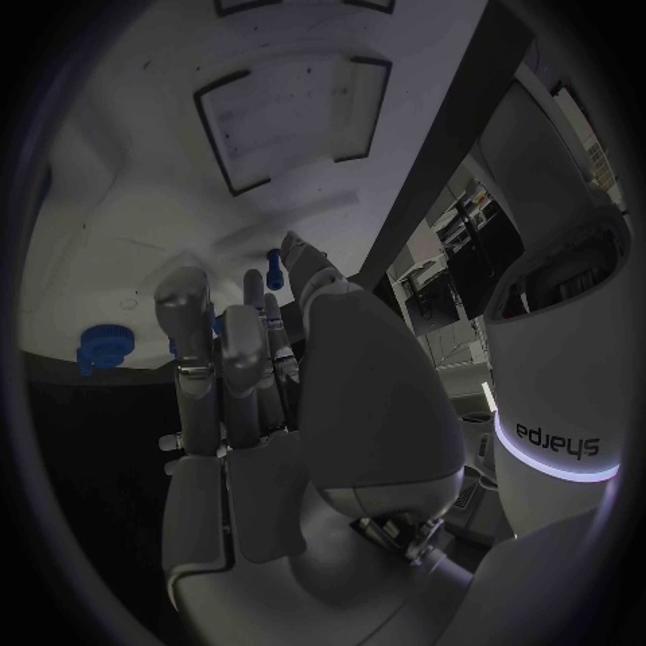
For my depth test, please say which of the point at (464, 341) and the point at (238, 191) is the farther object.
[1] the point at (464, 341)
[2] the point at (238, 191)
1
Out of the point at (252, 191) and the point at (378, 216), which one is the farther away?
[1] the point at (252, 191)
[2] the point at (378, 216)
2
What's farther from the viewpoint: the point at (238, 280) or the point at (288, 312)?
[1] the point at (288, 312)
[2] the point at (238, 280)
1
What is the distance between the point at (288, 312) and the point at (378, 216), measured point to point?
[1] 35 cm
[2] 20 cm
2
Is it more than 4.6 cm from the camera to the point at (272, 202)?
[1] Yes
[2] No
1
Let me check the distance from the point at (238, 191) to the point at (252, 191).
[1] 3 cm
[2] 5 cm
1
